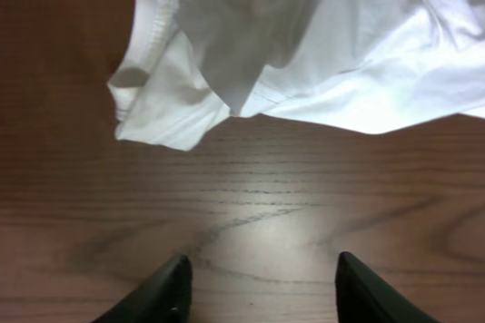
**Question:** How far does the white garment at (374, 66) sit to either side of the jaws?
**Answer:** 6.6 cm right.

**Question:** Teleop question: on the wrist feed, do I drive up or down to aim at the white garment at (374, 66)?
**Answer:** Up.

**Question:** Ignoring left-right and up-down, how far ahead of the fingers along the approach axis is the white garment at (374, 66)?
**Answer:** 9.9 cm.

